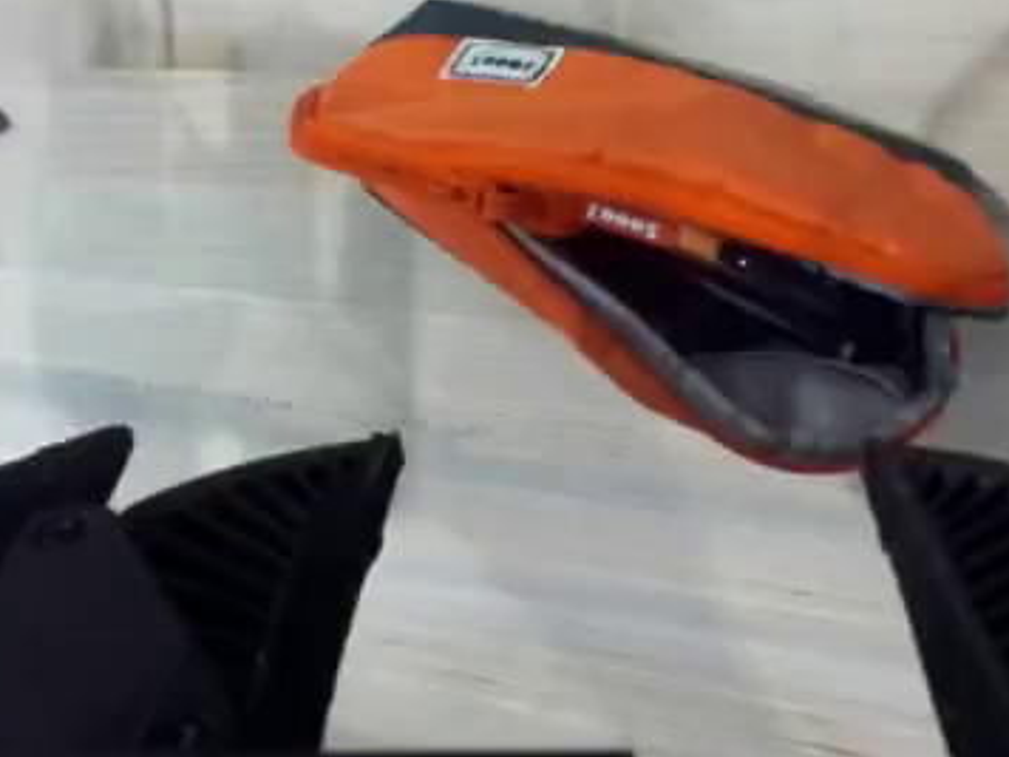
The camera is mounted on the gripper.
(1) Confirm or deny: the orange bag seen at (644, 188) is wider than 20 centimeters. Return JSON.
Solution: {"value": false}
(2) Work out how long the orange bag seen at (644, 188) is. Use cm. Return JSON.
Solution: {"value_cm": 21.9}
